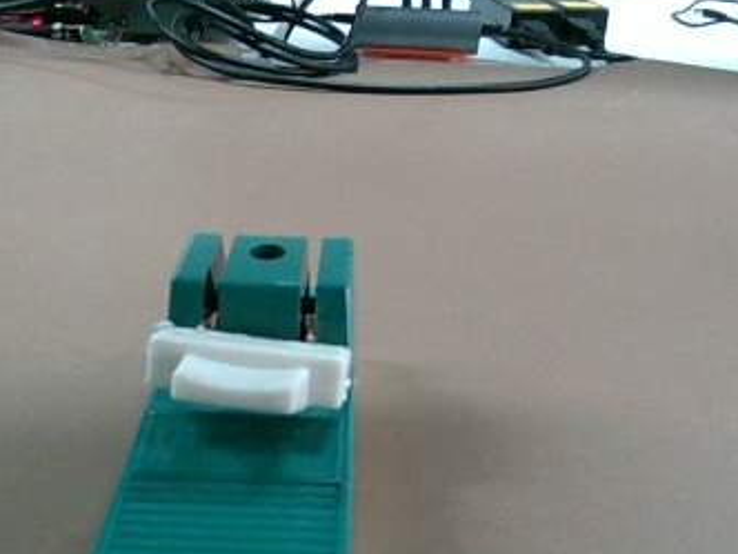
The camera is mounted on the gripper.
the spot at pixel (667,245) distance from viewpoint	33.9 cm
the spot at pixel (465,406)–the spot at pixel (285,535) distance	9.8 cm
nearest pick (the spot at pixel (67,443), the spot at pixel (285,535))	the spot at pixel (285,535)
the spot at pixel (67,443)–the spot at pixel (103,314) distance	6.7 cm
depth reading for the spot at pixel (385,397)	23.5 cm
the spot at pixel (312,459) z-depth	16.1 cm
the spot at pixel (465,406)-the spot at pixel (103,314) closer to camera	the spot at pixel (465,406)
